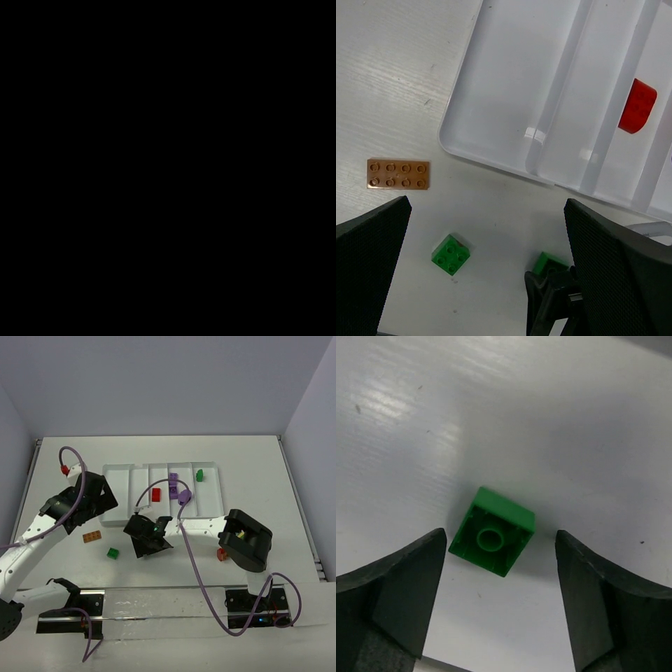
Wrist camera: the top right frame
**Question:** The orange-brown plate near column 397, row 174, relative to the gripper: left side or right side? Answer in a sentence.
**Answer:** Horizontally, the orange-brown plate near column 397, row 174 is offset from the gripper to the left.

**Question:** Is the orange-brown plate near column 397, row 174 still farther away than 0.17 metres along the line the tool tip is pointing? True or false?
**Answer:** False

